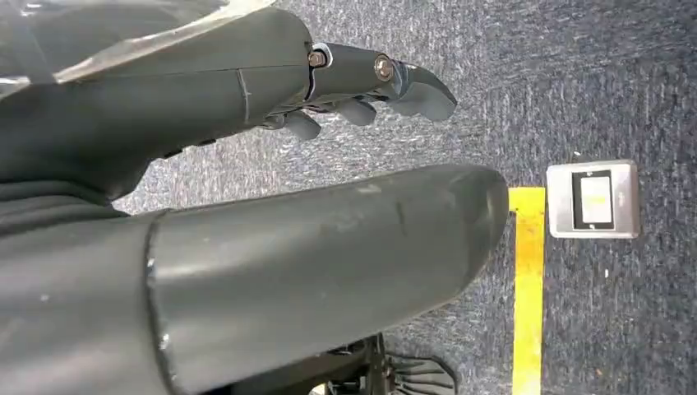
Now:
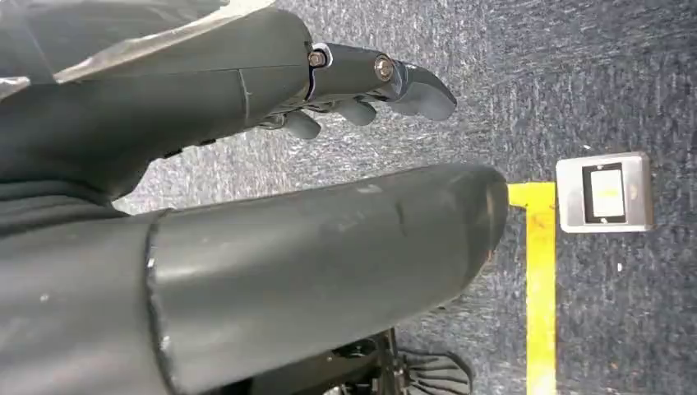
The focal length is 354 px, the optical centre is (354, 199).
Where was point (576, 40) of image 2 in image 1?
[569, 49]
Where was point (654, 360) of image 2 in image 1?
[638, 367]
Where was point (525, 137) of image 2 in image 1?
[517, 142]
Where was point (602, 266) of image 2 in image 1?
[590, 272]
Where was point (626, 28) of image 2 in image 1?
[618, 38]
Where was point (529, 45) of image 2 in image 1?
[523, 52]
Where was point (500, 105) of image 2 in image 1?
[494, 110]
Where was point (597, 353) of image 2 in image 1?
[583, 359]
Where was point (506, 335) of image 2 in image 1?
[493, 340]
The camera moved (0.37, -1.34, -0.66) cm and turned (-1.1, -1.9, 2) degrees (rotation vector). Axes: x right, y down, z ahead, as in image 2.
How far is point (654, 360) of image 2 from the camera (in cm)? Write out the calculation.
Match in image 1: (638, 367)
Lens distortion: small
With the camera's turn undone = (638, 367) rotated by (1.1, 1.9, -2) degrees = (661, 353)
Parallax in x = 661 - 654 = 7 px, too small to triangulate
Depth ~ 52.0 cm
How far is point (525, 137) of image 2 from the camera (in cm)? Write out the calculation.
Match in image 1: (517, 142)
Lens distortion: small
With the camera's turn undone = (517, 142) rotated by (1.1, 1.9, -2) degrees = (530, 128)
Parallax in y = 128 - 137 = -9 px, too small to triangulate
Depth ~ 59.7 cm
